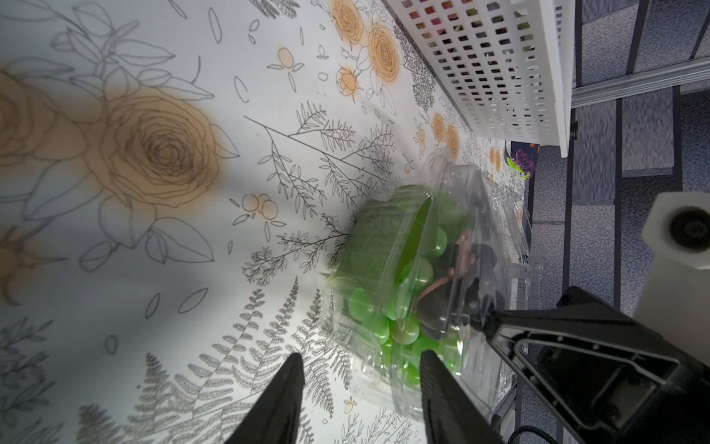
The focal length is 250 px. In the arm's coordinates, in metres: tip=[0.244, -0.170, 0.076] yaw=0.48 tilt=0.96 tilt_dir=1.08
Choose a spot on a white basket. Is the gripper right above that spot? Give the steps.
White basket: pixel (496, 48)
Spot straight below the gripper: (273, 322)
Offset right in the picture ≈ 0.140 m
Offset up in the picture ≈ 0.174 m
Picture right, in the arm's axes = (cos(yaw), sin(yaw)) = (cos(0.48), sin(0.48)) = (0.887, 0.462)
Picture up, in the arm's axes = (-sin(yaw), cos(yaw)) = (-0.462, 0.887)
Move = offset right × picture right + offset up × picture up = 0.140 × (0.887, 0.462) + 0.174 × (-0.462, 0.887) = (0.044, 0.219) m
New position = tip + move = (0.244, -0.170) + (0.044, 0.219) = (0.288, 0.049) m
Length of the move = √(0.044² + 0.219²) = 0.223 m
Lined up (within 0.02 m)? 0.223 ≥ 0.02, so no
